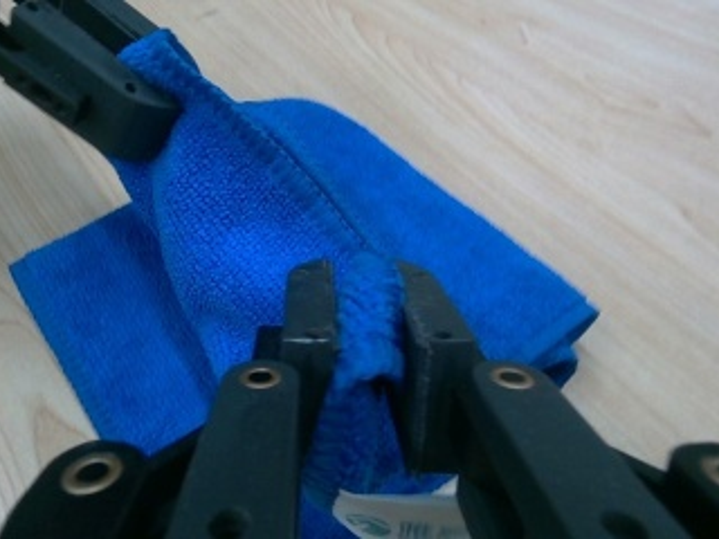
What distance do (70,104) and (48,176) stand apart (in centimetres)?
12.7

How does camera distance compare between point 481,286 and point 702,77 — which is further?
point 702,77

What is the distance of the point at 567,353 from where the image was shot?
0.482 ft

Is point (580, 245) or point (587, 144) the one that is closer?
point (580, 245)

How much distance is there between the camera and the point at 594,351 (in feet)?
0.545

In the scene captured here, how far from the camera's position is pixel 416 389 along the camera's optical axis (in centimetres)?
7.5

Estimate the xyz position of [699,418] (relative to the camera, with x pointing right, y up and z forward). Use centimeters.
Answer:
(10.1, -4.4, 15.4)

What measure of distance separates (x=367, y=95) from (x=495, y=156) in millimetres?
71

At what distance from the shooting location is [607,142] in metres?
0.225

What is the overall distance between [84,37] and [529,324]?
0.443ft

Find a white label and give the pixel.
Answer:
[401, 517]

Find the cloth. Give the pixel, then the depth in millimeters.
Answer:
(266, 192), 118 millimeters

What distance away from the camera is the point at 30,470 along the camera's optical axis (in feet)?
0.450

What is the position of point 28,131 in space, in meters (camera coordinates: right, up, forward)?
(-0.165, 0.069, 0.228)

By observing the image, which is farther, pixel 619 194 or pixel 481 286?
pixel 619 194

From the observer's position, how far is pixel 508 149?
0.222m

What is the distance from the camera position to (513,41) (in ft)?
0.893

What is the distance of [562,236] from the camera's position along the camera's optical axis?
0.635 feet

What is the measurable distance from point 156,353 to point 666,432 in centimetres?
15.6
